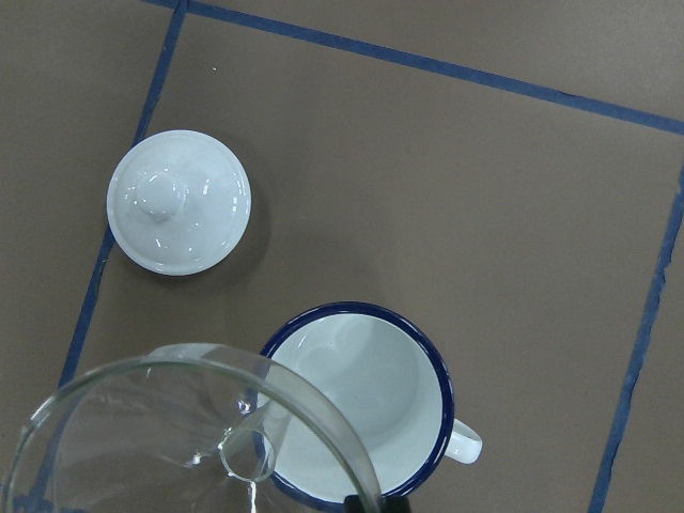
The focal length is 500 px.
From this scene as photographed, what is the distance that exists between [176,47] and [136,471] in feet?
1.004

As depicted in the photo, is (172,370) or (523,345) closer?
(172,370)

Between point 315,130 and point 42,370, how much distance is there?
274 mm

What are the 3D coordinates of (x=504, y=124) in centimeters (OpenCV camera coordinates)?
(11.9, -9.9, 36.3)

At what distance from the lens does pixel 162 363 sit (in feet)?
0.712

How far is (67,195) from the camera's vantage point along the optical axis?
0.383m

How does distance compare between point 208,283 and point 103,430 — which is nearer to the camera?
point 103,430

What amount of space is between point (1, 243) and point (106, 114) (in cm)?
12.8

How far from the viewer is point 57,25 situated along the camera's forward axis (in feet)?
1.282

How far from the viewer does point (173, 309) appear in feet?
1.224

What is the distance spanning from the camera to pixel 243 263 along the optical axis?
0.372 m

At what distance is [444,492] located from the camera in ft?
1.153

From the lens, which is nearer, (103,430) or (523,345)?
(103,430)

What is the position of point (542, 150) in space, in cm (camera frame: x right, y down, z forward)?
(14.5, -7.9, 36.0)

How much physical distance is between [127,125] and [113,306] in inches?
5.47

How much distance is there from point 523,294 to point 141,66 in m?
0.335

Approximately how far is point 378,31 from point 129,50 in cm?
19.3

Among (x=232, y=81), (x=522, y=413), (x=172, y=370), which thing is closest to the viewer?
(x=172, y=370)

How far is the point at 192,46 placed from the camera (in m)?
0.382

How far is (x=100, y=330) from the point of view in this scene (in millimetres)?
375

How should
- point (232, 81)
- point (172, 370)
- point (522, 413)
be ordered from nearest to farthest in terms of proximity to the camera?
point (172, 370) < point (522, 413) < point (232, 81)

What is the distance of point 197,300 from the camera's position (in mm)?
373

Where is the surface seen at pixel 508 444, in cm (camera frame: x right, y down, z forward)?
(11.7, 13.0, 35.1)
